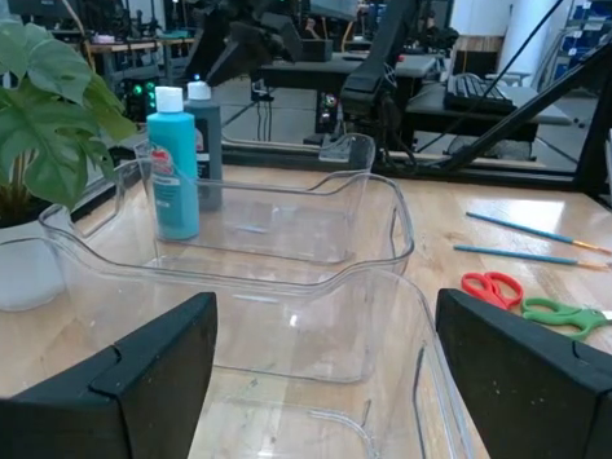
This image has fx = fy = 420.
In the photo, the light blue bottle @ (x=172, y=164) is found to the left of the gripper.
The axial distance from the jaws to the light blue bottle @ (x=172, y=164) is 33.1 cm.
